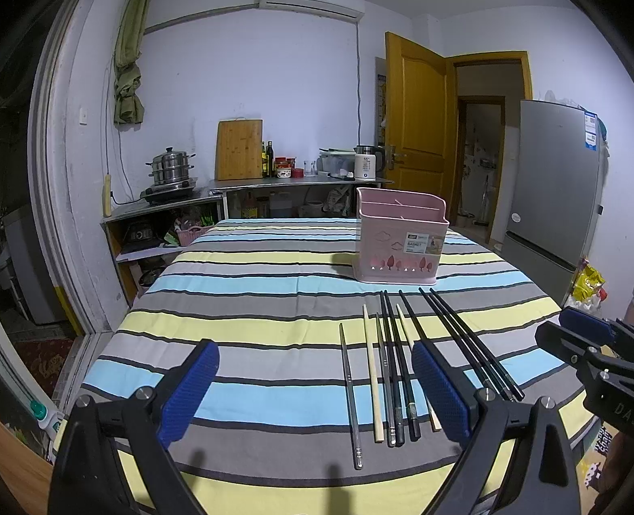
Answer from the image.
Does the point at (372,172) appear deeper in the image than the point at (135,374)?
=> yes
Measure how far the point at (256,223) and the point at (515,317) are from each other.
=> approx. 680 mm
closest to cam between the point at (256,223) and the point at (129,296)?
=> the point at (256,223)
